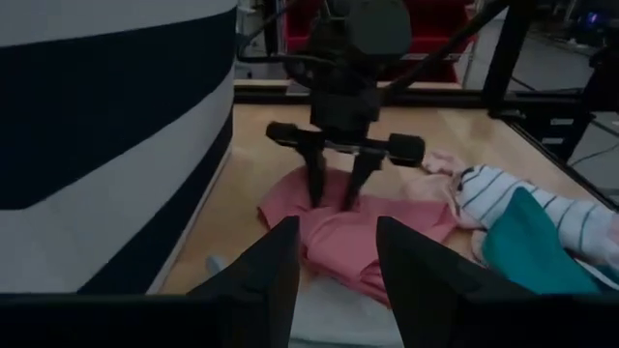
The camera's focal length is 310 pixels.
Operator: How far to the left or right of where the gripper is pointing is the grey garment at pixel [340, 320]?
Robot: Right 14 mm.
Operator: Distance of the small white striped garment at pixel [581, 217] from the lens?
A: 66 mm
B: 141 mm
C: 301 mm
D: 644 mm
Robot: C
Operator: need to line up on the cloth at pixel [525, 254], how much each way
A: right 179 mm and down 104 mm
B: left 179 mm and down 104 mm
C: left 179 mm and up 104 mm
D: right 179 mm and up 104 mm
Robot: A
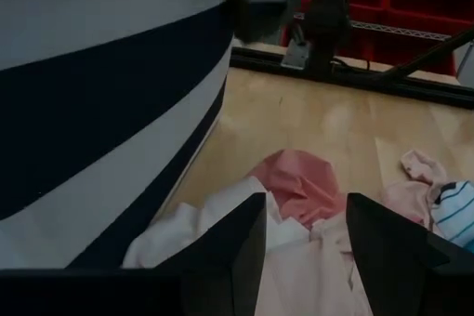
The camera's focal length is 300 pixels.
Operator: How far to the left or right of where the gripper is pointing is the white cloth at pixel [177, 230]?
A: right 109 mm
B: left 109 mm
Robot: B
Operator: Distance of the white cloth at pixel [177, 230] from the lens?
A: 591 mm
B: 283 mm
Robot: B
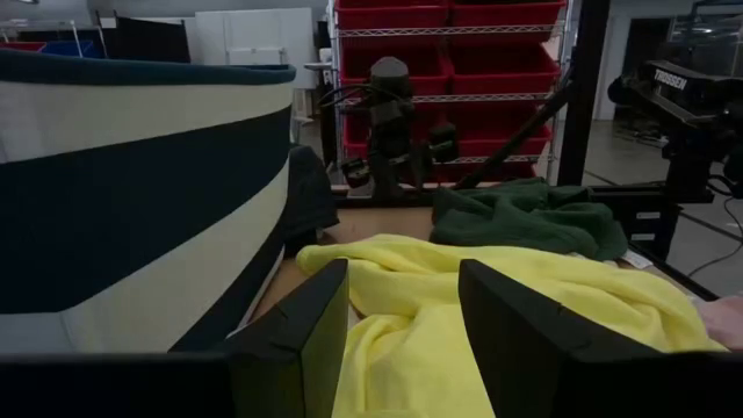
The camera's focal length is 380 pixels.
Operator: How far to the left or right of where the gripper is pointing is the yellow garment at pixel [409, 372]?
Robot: Right 11 mm.
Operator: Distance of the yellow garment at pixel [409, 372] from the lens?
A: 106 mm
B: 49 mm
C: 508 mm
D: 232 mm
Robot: D
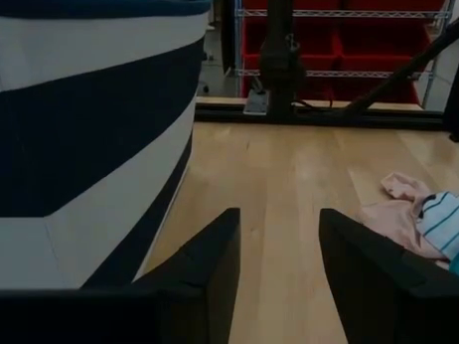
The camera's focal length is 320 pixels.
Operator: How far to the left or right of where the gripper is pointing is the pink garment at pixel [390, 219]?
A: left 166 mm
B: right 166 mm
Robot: B
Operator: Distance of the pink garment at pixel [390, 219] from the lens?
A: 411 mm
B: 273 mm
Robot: A
